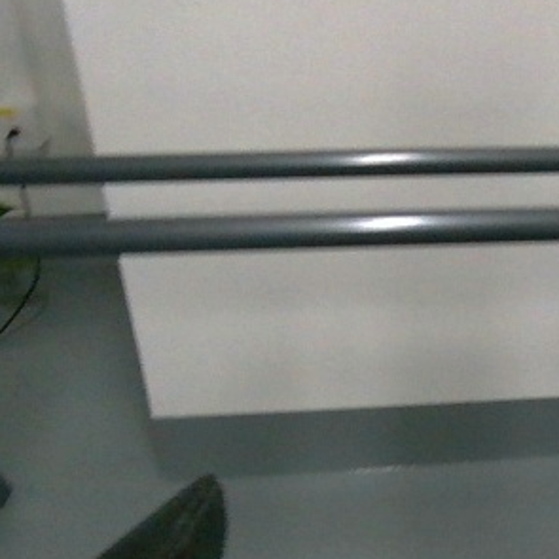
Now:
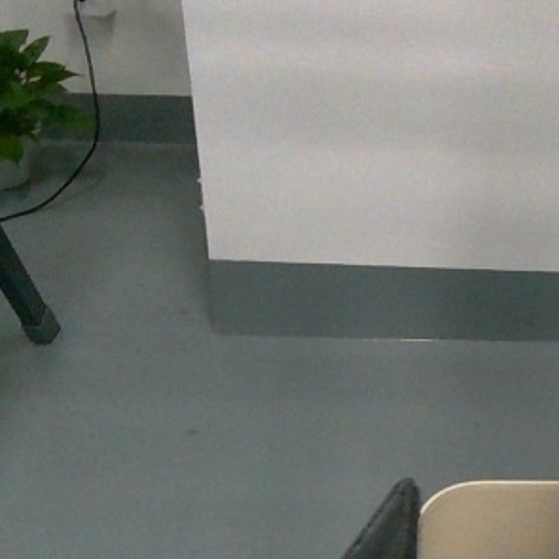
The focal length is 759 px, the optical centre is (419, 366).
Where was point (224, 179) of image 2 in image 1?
[163, 345]
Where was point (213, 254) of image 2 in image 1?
[156, 413]
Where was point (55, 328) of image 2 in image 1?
[6, 492]
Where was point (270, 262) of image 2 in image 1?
[213, 413]
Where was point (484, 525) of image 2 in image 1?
out of view
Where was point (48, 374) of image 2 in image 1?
[3, 545]
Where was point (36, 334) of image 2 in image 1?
out of view
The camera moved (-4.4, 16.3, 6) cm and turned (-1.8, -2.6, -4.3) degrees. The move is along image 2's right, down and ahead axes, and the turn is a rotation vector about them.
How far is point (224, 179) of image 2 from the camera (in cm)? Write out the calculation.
Match in image 1: (163, 345)
Lens distortion: small
Without the rotation = (163, 345) rotated by (1.8, 2.6, 4.3) degrees = (204, 304)
Shift in y = 304 - 179 = 125 px
Pixels from centre = 304 - 366 = -62 px
Depth = (focal length * move down - pixels from centre * move ahead) / shift = (759 * 16.3 - (-62) * 6) / 125 = (12371.7 - (-372)) / 125 = 12743.7 / 125 = 101.9 cm
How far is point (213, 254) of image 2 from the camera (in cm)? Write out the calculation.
Match in image 1: (156, 413)
Lens distortion: small
Without the rotation = (156, 413) rotated by (1.8, 2.6, 4.3) degrees = (192, 370)
Shift in y = 370 - 254 = 116 px
Pixels from centre = 370 - 366 = 4 px
Depth = (focal length * move down - pixels from centre * move ahead) / shift = (759 * 16.3 - 4 * 6) / 116 = (12371.7 - 24) / 116 = 12347.7 / 116 = 106.4 cm
